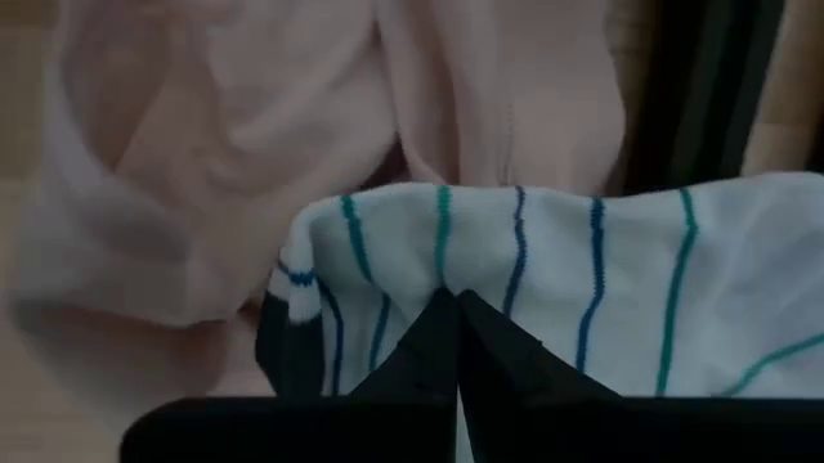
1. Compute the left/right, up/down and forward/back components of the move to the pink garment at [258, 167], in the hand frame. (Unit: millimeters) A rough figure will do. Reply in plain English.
53mm to the left, 33mm up and 16mm forward from the fingertips.
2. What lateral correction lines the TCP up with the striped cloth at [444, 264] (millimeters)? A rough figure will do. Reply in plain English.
From here, 3mm to the left.
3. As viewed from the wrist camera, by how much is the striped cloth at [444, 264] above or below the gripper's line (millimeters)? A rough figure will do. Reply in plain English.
You need 11mm up.
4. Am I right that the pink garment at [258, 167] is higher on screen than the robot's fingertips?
Yes.
